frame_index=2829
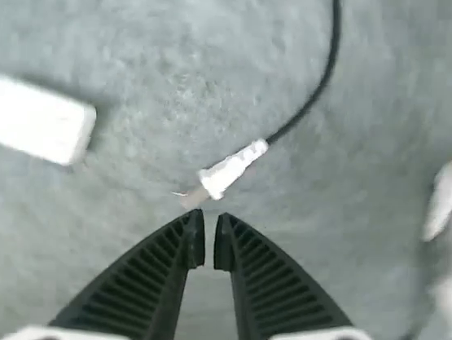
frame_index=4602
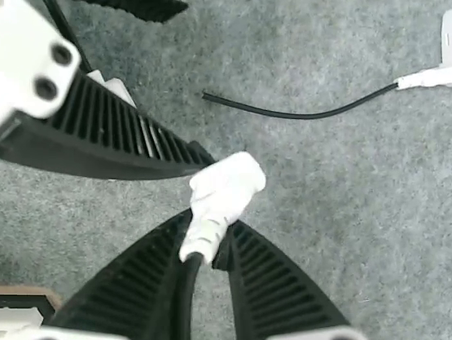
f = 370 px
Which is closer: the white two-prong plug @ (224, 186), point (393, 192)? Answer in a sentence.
It looks like the white two-prong plug @ (224, 186) is nearer.
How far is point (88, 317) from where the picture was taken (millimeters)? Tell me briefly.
79 millimeters.
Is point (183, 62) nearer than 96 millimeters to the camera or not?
Nope.
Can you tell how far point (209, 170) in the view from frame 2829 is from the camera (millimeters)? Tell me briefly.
207 millimeters from the camera.
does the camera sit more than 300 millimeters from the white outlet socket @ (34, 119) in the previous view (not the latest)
Nope.
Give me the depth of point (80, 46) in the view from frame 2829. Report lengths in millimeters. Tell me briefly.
Close to 189 millimeters.
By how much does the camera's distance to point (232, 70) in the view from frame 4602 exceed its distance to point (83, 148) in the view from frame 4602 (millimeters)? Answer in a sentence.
It's 127 millimeters deeper.
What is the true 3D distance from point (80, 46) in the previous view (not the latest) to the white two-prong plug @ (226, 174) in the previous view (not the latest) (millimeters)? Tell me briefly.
Roughly 101 millimeters in a straight line.
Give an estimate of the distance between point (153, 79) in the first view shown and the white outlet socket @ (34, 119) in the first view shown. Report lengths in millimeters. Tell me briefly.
About 60 millimeters.
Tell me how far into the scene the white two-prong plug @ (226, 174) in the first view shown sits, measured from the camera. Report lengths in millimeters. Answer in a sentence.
It's about 208 millimeters away.
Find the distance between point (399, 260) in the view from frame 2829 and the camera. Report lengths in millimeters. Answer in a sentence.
It's 226 millimeters away.
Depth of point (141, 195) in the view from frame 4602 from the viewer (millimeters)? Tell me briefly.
Roughly 227 millimeters from the viewpoint.
